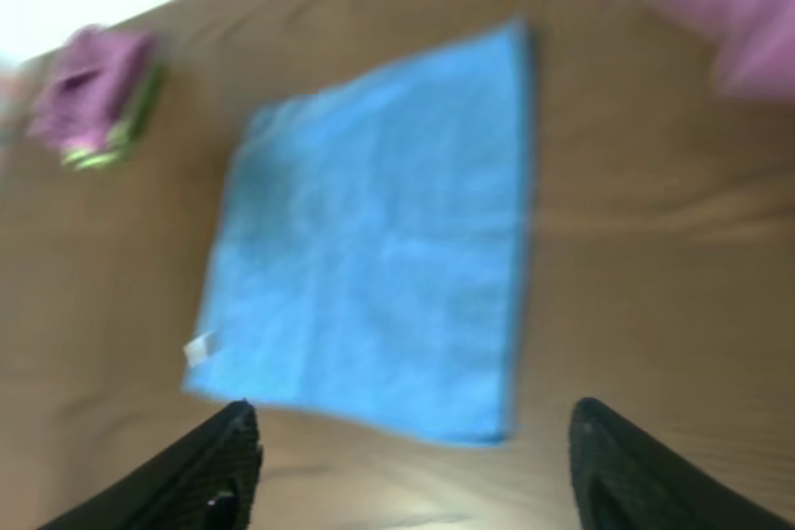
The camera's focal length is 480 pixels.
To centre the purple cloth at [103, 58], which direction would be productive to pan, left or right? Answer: Left
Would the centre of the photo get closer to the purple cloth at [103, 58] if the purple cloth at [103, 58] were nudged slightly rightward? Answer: Yes
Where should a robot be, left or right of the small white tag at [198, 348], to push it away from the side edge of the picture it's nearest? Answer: Left
